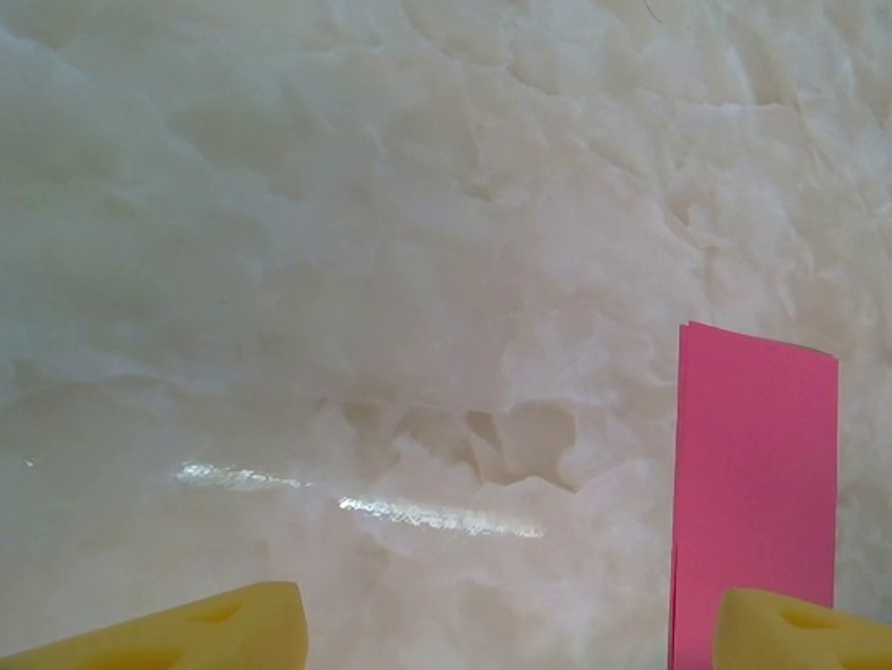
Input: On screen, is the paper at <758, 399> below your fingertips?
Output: no
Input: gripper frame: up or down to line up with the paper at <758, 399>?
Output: down
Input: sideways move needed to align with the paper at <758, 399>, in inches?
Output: right 3.9
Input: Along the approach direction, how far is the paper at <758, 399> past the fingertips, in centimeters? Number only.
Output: 15.7
